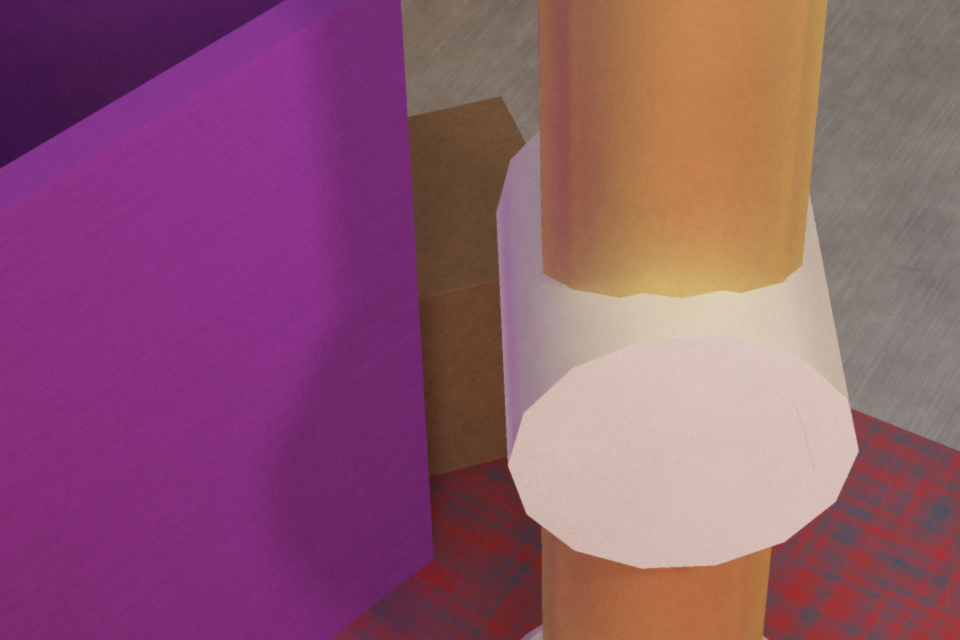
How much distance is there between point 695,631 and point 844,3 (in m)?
1.635

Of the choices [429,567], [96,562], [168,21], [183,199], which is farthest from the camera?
[429,567]

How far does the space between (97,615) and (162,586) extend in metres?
0.022

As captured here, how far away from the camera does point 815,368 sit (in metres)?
0.469

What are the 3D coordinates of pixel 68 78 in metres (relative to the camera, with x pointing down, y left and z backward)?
(-0.072, 0.123, -0.693)

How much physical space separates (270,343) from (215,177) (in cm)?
6.3

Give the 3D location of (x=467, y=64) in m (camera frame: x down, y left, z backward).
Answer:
(-0.227, 0.011, -2.067)

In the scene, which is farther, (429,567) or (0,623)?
(429,567)

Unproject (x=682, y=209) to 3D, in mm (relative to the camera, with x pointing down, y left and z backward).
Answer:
(-21, -39, -452)

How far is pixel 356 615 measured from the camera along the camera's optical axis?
2.275 feet

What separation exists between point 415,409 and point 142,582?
0.098 m

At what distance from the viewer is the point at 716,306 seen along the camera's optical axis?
467 mm

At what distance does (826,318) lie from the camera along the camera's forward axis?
0.488m

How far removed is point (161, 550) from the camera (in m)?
0.604

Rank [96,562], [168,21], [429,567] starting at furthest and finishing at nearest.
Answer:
[429,567] → [168,21] → [96,562]

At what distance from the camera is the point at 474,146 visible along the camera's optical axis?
2.379ft

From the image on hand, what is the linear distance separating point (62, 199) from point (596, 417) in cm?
12.9

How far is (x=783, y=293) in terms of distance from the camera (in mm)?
478

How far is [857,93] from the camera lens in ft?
6.645

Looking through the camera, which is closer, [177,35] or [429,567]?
[177,35]

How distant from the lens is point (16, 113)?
734 millimetres

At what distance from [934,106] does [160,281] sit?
5.070 feet

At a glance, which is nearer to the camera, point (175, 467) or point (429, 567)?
point (175, 467)
